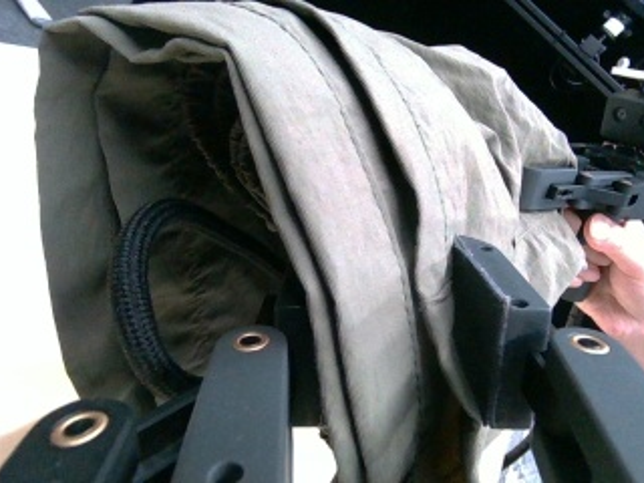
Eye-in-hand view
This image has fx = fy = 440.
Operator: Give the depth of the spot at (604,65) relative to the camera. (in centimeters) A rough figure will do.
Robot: 103
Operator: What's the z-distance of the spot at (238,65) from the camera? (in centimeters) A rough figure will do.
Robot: 8
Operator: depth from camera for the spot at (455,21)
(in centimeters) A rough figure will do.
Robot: 114
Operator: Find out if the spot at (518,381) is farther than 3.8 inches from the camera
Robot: no
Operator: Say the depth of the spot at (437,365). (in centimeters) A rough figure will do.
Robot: 8
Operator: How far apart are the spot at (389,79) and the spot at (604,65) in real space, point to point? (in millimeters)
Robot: 1231
